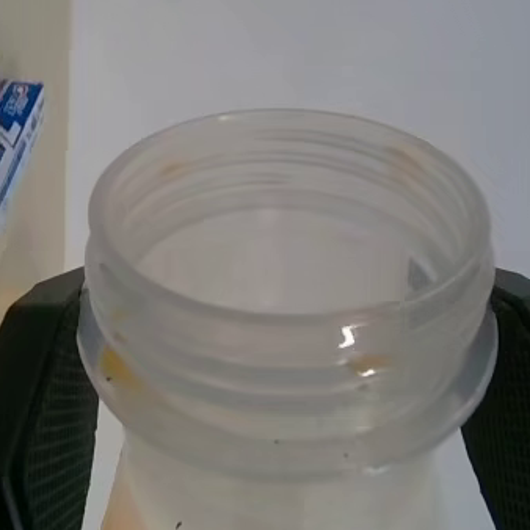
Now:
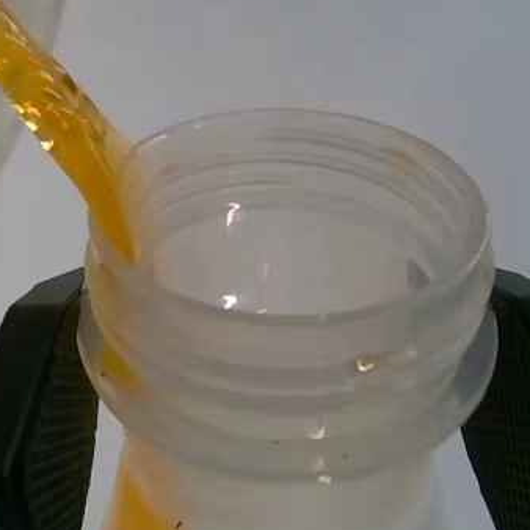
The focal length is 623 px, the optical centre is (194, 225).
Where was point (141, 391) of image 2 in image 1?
moved
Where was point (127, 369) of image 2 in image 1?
moved
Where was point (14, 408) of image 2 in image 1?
on the gripper
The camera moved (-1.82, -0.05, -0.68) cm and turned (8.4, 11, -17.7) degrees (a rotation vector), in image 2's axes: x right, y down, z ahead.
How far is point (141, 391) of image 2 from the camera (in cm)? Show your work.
Same point in image 1: it moved, so can't triangulate
Depth ≈ 7.2 cm
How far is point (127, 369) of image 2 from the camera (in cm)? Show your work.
Same point in image 1: it moved, so can't triangulate
Depth ≈ 7.2 cm
